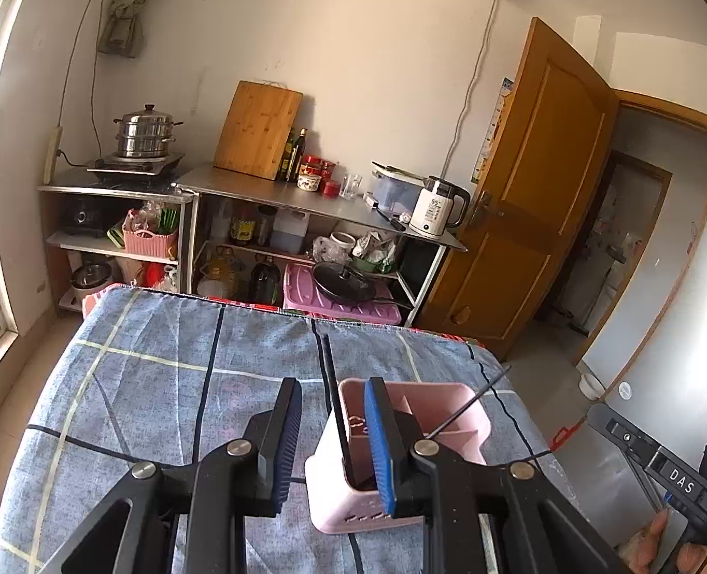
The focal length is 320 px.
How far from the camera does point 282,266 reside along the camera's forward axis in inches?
62.58

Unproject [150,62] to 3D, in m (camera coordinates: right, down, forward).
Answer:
(-0.943, -1.101, 1.004)

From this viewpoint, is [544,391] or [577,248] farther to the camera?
[577,248]

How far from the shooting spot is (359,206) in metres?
1.40

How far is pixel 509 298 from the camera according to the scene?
1.69 m

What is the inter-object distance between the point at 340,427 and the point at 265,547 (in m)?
0.15

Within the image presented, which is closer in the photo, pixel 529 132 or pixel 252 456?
pixel 252 456

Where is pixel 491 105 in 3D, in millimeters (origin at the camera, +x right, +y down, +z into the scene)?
(776, -1015, 1452)

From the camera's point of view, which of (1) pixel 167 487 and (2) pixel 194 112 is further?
(2) pixel 194 112

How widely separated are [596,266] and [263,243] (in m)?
3.60

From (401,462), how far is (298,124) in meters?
1.56

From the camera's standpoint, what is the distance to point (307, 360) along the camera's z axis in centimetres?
46.7

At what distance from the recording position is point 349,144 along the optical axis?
145.9cm

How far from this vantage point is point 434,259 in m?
1.36

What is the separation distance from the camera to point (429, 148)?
1.54 m

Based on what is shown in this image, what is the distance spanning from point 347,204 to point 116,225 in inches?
39.31

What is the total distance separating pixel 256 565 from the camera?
0.642 ft

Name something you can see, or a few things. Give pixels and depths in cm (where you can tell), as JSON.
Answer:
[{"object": "pink plastic divided utensil caddy", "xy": [340, 499], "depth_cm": 22.1}, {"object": "blue checked tablecloth", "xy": [143, 388], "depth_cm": 31.9}, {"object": "thin black chopstick", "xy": [335, 403]}]
